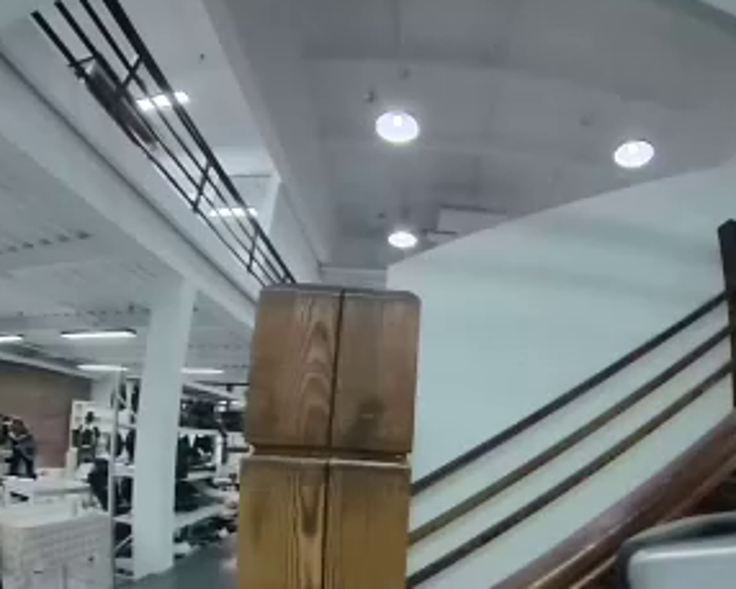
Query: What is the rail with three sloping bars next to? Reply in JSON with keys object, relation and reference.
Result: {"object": "sloping three-bar rail", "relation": "next to", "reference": "wooden post"}
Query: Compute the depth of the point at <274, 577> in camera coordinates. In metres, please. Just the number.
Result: 0.272
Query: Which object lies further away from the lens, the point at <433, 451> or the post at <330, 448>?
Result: point at <433, 451>
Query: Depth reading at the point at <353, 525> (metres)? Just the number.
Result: 0.286
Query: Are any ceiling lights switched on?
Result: Yes, several ceiling lights are on.
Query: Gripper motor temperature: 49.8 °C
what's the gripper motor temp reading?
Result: 49.8 °C
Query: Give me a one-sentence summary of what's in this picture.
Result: An indoor space with a thick wooden post up close, a stair railing beside a pale wall, an upper-level railing, and cluttered shelves in the background.
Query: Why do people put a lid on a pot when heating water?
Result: A lid traps heat and steam, so the water boils faster.
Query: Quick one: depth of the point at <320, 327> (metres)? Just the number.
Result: 0.350
